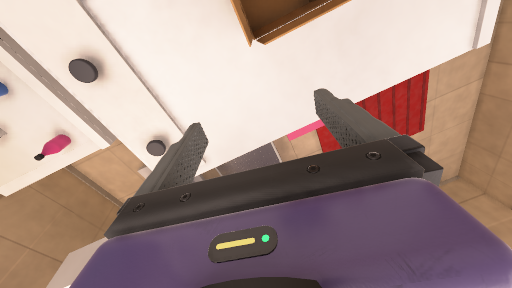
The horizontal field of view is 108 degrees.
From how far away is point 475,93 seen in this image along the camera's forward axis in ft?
5.760

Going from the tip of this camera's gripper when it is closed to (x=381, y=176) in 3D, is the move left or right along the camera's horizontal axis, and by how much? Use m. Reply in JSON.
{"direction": "right", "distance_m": 0.036}

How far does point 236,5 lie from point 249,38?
43 mm

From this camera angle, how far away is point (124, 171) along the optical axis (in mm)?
1631

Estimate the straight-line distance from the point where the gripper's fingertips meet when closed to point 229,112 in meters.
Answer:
0.414

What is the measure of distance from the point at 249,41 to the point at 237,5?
5.6 cm

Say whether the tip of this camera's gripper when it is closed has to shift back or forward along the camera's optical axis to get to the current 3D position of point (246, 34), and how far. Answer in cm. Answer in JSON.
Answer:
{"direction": "forward", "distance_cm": 7.9}

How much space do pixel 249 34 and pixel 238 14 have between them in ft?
0.162

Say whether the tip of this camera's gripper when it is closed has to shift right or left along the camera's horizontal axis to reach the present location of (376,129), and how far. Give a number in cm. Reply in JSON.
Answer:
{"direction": "right", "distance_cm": 5.9}

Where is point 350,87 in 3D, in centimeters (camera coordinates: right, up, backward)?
(30.0, 17.9, -60.0)

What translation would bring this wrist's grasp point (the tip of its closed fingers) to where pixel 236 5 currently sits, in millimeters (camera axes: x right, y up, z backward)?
(-28, 166, -77)

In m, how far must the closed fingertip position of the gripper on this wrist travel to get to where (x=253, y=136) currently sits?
0.457

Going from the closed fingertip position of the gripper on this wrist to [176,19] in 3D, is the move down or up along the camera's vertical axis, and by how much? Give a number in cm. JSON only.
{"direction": "up", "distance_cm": 26.6}

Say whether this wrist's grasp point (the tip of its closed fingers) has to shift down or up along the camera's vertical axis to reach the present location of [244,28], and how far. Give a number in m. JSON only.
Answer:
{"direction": "up", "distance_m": 0.135}

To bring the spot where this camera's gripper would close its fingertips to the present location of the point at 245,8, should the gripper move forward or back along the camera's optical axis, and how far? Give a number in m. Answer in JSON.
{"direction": "forward", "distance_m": 0.229}

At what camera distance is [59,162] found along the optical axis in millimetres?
989

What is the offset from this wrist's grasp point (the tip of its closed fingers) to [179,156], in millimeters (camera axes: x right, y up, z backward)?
(-56, -34, 49)

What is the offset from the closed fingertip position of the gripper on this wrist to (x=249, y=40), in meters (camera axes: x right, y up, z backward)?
(-0.011, 0.124, -0.089)

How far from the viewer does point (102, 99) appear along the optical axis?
0.495 meters

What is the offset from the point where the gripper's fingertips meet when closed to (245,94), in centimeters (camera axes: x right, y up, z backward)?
(-3.3, 12.2, -37.7)
